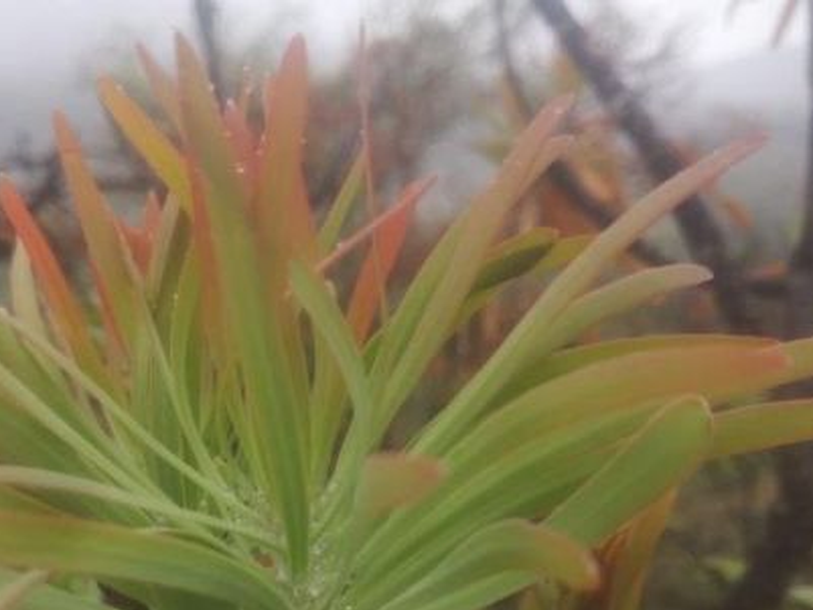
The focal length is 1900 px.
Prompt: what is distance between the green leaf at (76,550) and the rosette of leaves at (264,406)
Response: 5.9 centimeters.

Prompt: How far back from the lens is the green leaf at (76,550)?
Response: 30.5 centimeters.

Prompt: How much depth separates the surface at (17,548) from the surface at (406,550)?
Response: 6.2 centimeters.

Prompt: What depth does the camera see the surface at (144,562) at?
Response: 31.5 centimeters.

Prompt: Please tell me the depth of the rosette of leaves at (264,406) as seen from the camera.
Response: 35.0 centimeters.

